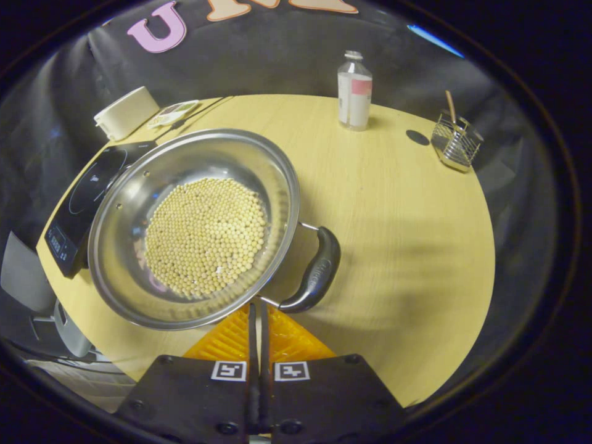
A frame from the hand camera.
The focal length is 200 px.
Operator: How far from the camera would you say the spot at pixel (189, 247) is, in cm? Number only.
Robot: 20.3
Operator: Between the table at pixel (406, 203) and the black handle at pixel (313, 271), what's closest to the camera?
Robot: black handle
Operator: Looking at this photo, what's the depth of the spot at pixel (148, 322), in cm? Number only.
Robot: 10.8
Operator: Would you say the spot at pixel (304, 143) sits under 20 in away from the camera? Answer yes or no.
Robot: Yes.
